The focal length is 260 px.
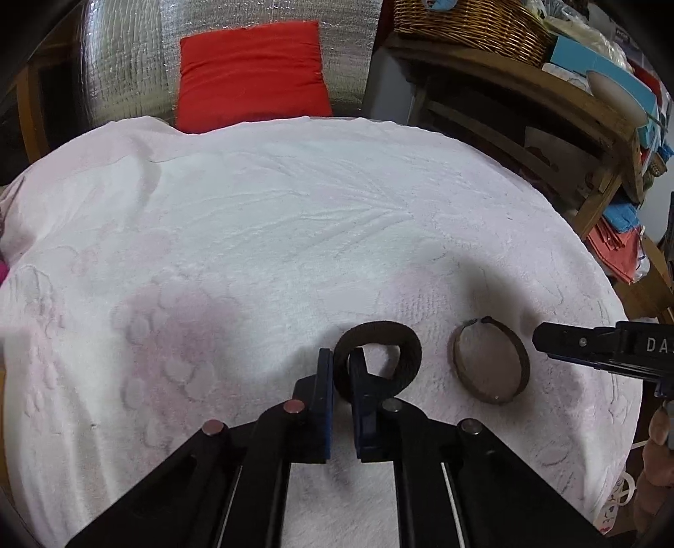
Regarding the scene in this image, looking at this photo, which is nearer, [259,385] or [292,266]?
[259,385]

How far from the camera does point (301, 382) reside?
9.7 cm

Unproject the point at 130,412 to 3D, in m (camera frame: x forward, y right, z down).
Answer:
(0.103, -0.121, 0.072)

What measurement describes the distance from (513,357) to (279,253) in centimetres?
18.2

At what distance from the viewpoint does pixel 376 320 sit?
0.499 feet

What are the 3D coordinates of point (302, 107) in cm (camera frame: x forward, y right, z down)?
(52.4, -8.5, -45.1)

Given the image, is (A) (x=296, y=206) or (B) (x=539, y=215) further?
(B) (x=539, y=215)

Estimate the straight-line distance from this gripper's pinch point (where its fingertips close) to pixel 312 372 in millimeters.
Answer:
15

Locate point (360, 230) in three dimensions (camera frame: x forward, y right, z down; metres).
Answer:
(0.200, 0.019, -0.046)

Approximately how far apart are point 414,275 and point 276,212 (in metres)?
0.123

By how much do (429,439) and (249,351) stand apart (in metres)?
0.104

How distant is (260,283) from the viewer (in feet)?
0.525

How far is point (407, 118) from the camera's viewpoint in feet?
2.852

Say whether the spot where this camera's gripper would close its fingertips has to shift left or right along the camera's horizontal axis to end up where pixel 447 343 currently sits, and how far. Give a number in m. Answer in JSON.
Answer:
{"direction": "right", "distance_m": 0.070}

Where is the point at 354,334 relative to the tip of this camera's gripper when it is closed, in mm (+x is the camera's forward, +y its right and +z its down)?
(3, 10, -12)

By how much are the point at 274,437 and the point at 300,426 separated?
0.012 metres

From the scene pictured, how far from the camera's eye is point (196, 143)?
324mm

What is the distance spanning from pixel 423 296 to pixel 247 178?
0.213 meters

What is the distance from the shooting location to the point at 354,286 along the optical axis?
16.4cm

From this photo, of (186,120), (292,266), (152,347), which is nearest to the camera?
(152,347)

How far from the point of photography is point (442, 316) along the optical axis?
0.160 meters

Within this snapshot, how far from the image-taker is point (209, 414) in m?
0.111

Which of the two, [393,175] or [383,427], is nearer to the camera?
[383,427]

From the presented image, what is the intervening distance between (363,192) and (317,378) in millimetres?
198

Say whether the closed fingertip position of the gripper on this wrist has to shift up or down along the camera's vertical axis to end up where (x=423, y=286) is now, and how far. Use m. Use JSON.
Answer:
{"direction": "up", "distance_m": 0.037}

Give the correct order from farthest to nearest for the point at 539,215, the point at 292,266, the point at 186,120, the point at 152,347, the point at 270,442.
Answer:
the point at 186,120 → the point at 539,215 → the point at 292,266 → the point at 152,347 → the point at 270,442

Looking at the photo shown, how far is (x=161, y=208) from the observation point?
211mm
